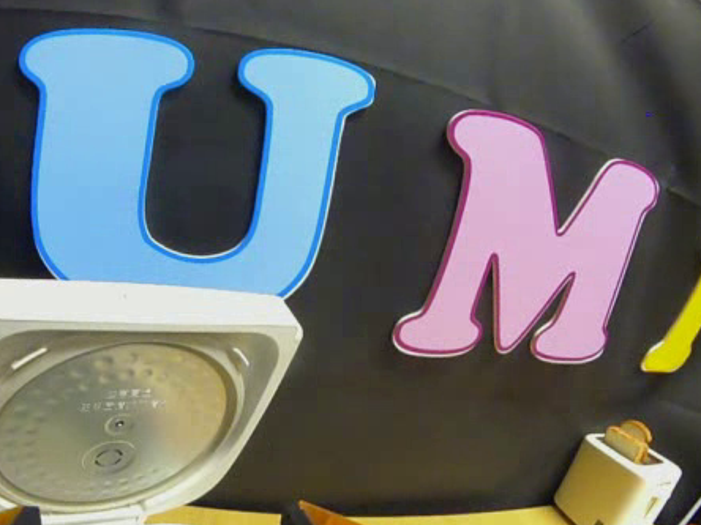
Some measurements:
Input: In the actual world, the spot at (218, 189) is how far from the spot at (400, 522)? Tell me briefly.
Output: Roughly 24.0 inches in a straight line.
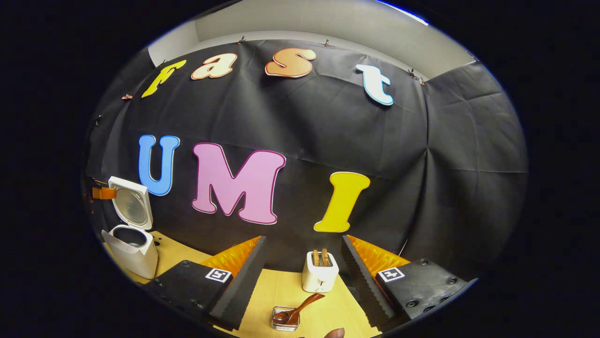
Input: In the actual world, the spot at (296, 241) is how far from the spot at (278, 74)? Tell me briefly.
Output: Roughly 31.4 inches in a straight line.
